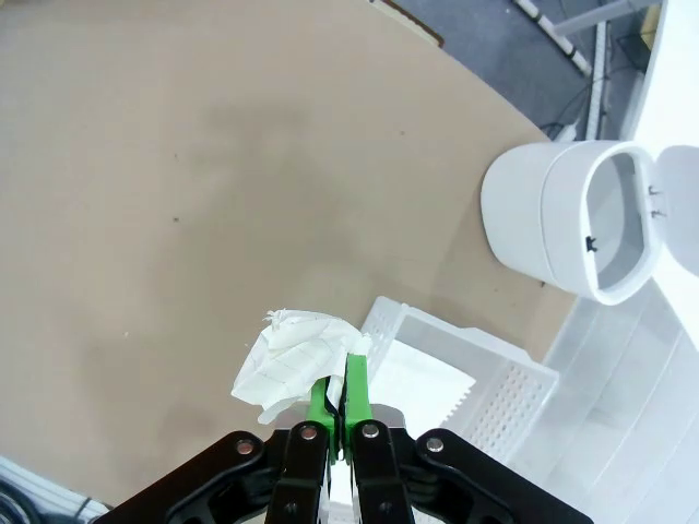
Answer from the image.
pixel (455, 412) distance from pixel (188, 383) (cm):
29
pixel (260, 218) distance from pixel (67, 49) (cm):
24
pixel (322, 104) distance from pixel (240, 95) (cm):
7
